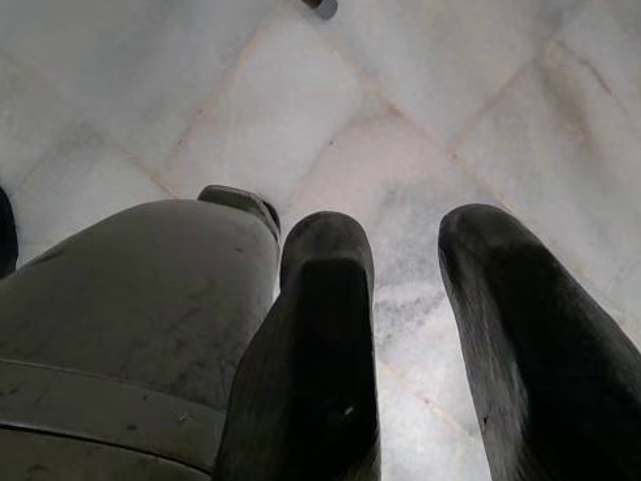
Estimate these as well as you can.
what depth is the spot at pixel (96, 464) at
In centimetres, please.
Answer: 8.2
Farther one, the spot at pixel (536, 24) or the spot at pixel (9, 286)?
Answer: spot at pixel (536, 24)
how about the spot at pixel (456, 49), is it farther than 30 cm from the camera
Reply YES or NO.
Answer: YES.
